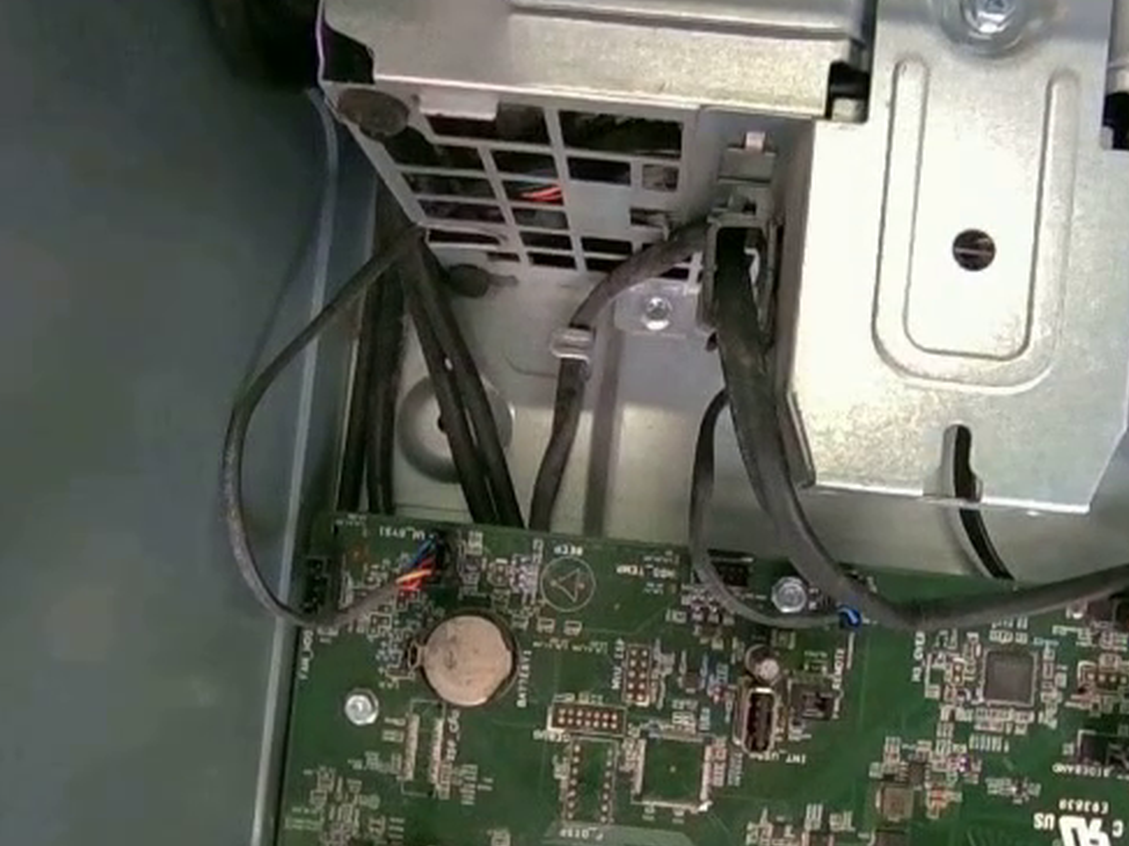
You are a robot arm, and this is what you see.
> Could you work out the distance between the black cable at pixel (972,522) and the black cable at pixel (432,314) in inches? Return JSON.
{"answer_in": 5.3}
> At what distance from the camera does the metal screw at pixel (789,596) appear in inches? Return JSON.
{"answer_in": 8.2}
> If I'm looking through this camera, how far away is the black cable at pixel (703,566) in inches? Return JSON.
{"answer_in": 8.0}
